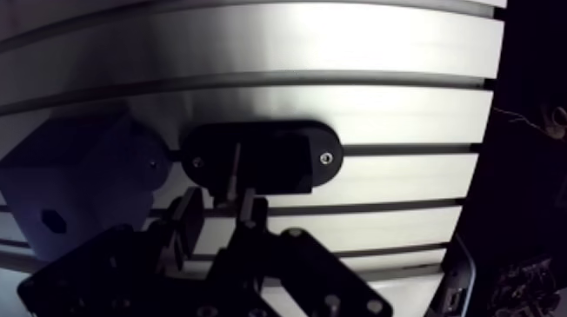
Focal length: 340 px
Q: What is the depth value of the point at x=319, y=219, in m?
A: 0.249 m
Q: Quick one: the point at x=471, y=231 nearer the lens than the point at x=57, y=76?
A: No
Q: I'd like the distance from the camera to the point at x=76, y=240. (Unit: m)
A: 0.165 m
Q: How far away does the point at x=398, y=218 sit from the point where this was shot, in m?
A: 0.250 m
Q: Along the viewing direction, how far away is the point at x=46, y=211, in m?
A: 0.157 m
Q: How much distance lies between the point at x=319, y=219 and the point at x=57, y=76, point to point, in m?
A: 0.218 m
